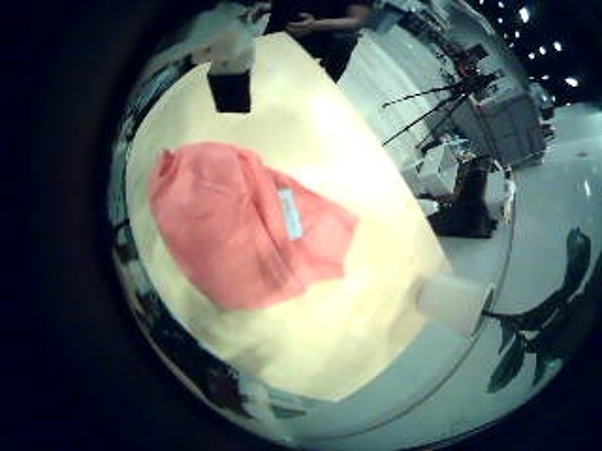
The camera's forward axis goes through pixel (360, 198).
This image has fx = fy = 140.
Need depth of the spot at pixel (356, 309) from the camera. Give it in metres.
0.294 metres

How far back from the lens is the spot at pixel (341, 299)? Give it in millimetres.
281 millimetres

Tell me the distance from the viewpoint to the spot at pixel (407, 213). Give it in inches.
15.6 inches

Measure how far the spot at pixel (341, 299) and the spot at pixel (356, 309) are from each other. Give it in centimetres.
5.4 centimetres

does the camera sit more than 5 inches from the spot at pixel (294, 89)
yes

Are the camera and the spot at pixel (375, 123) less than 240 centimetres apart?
yes

